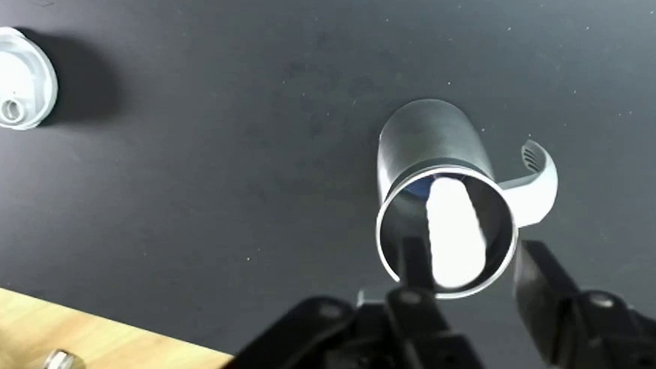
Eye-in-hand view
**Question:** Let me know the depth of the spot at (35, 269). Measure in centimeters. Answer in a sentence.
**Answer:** In camera coordinates, the spot at (35, 269) has a depth of 64.3 cm.

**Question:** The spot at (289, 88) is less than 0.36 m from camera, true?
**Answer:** No

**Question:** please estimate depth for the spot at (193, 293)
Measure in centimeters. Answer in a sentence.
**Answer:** The camera sees the spot at (193, 293) at a depth of 62.9 cm.

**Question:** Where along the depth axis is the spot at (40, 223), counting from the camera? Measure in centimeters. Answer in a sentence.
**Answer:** The spot at (40, 223) is at a depth of 62.4 cm.

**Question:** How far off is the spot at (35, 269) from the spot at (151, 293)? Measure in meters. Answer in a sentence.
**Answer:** The direct distance between the spot at (151, 293) and the spot at (35, 269) works out to 0.130 m.

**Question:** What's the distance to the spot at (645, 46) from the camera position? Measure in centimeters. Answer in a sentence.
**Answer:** The distance from the camera to the spot at (645, 46) is 49.3 cm.

